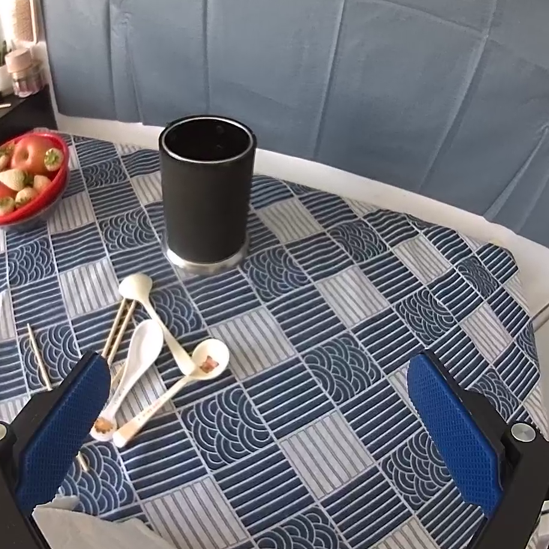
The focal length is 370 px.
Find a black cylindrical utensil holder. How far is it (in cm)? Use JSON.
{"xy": [193, 211], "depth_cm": 39.7}
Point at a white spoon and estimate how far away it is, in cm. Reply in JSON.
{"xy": [146, 338], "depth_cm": 37.2}
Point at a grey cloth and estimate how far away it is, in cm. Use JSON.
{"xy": [443, 27], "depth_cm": 39.4}
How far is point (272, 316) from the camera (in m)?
0.429
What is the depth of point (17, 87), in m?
0.616
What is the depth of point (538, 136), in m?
0.441
